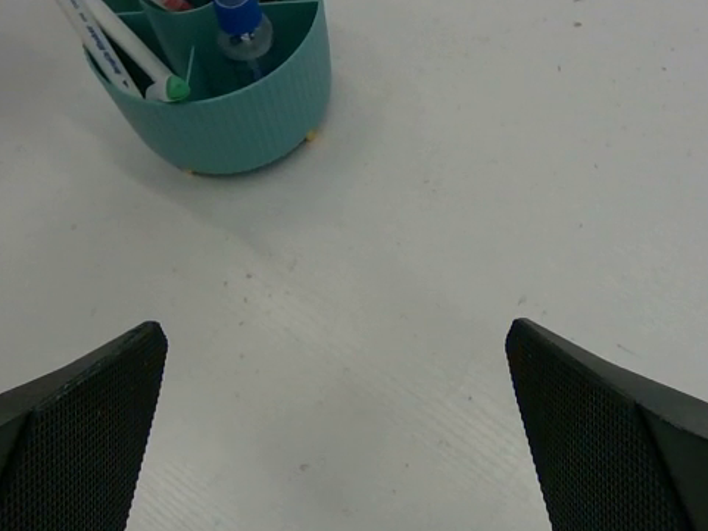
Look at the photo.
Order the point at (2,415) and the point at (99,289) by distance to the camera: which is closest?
The point at (2,415).

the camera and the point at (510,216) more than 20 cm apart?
Yes.

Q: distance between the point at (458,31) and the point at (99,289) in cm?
Approx. 32.4 cm.

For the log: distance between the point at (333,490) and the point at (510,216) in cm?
Approx. 19.9 cm.

